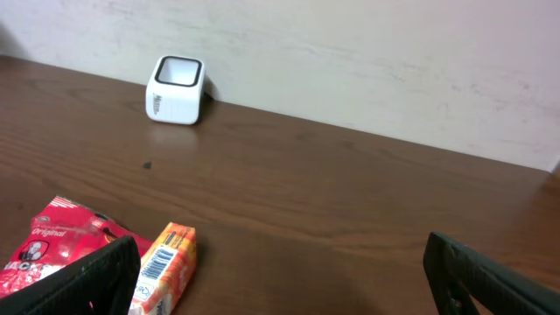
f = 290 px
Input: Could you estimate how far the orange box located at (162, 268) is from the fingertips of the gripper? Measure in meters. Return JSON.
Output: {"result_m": 0.146}
